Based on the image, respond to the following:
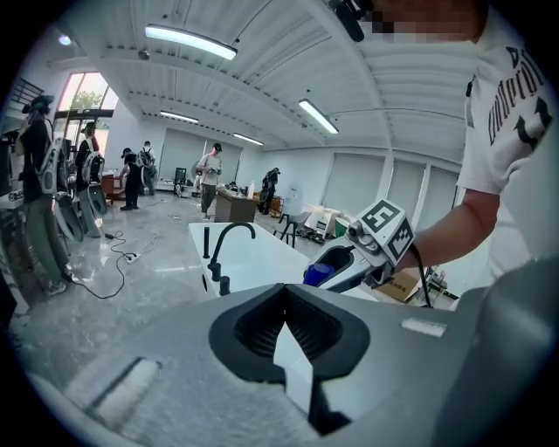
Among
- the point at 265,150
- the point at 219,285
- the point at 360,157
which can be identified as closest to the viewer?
the point at 219,285

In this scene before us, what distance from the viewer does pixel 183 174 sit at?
169.94 inches

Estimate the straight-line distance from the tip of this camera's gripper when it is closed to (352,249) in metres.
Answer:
0.16

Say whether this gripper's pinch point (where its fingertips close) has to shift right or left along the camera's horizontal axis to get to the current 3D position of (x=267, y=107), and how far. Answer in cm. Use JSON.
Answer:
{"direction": "left", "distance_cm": 28.9}

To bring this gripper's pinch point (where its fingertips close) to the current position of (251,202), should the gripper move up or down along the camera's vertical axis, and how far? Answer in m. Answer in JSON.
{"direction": "up", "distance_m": 0.370}

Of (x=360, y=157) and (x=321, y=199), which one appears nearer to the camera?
(x=360, y=157)

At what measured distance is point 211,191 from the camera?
2794mm

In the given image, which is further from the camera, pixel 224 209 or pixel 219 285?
pixel 224 209

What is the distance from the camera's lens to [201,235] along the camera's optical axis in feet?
3.25

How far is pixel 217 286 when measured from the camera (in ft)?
1.78

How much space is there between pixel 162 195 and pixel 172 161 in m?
1.44

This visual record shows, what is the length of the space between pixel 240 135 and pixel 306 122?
2.44 metres

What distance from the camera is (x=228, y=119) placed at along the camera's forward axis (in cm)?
350.4

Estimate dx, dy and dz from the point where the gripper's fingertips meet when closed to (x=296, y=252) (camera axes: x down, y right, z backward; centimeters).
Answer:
(23.5, 13.3, -102.4)

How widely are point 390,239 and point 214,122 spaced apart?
5.41 meters

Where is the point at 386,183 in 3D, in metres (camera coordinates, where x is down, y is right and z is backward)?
(-0.930, 2.704, -2.768)

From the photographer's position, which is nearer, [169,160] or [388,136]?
[388,136]

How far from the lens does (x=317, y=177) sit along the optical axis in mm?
4283

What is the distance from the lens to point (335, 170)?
3.90m

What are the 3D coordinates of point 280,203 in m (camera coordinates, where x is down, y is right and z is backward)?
(-0.646, 0.011, -5.160)

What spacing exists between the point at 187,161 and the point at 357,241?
600.2 centimetres

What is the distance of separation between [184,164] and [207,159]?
2868 millimetres

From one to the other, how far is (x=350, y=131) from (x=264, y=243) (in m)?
3.54

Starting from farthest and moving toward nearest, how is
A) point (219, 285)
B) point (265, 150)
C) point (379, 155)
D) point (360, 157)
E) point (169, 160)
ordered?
point (265, 150) > point (169, 160) > point (360, 157) > point (379, 155) > point (219, 285)

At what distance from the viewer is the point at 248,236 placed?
1305mm

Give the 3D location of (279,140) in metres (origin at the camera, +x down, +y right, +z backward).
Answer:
(-3.199, -0.024, -4.779)

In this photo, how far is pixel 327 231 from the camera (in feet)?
11.68
